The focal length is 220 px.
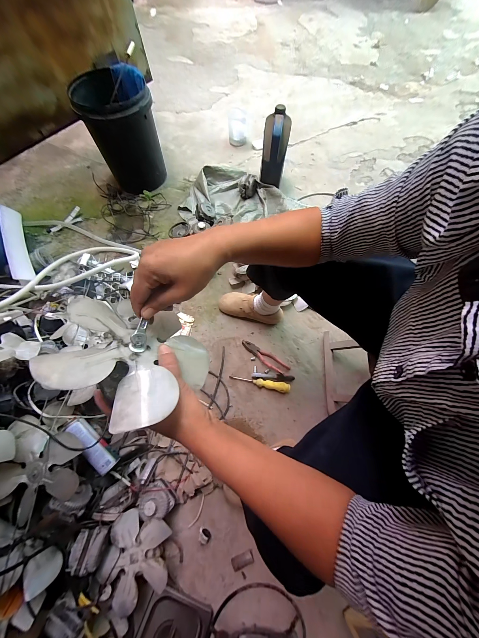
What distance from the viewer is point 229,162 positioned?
1194 millimetres

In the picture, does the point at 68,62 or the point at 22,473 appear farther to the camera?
the point at 68,62

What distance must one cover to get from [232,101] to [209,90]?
0.538 ft

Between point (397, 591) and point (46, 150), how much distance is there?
1824 mm

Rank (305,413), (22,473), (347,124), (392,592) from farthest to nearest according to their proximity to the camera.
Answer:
1. (347,124)
2. (305,413)
3. (22,473)
4. (392,592)

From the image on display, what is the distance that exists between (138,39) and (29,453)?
5.510 feet

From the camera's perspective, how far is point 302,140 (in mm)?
1238

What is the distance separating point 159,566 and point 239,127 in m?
1.722

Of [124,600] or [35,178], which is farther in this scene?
[35,178]

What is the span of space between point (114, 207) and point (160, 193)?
22.1 centimetres

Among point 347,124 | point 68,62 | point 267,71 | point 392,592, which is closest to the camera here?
point 392,592

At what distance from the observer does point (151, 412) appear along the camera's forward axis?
0.734ft

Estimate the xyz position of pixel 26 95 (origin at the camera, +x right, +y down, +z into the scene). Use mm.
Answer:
(-848, -890, 893)

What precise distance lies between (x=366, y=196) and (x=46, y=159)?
5.205 feet

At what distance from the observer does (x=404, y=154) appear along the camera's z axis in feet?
3.745

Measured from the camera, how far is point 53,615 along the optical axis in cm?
47.2

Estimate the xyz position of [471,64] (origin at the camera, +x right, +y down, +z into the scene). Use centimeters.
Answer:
(149.1, -163.5, 144.2)

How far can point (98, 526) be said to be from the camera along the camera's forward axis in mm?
535

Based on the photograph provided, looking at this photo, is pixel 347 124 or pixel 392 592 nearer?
pixel 392 592

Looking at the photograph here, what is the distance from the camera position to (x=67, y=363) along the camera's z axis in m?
0.222

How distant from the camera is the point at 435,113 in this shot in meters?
1.232

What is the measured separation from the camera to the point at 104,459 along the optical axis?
1.860ft

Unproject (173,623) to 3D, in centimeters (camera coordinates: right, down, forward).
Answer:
(-15.8, 73.0, 53.8)
